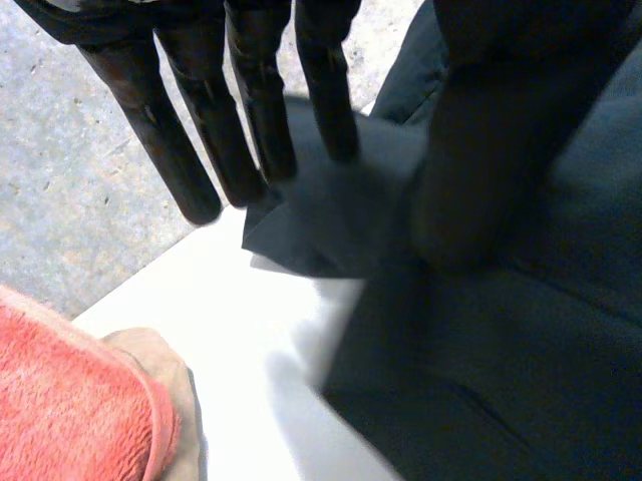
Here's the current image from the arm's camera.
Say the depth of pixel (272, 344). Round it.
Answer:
~23 cm
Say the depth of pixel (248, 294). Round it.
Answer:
~29 cm
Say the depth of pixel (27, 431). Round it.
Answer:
~16 cm
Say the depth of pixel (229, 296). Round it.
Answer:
~31 cm
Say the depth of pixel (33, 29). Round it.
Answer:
~44 cm
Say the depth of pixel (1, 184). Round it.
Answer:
~45 cm
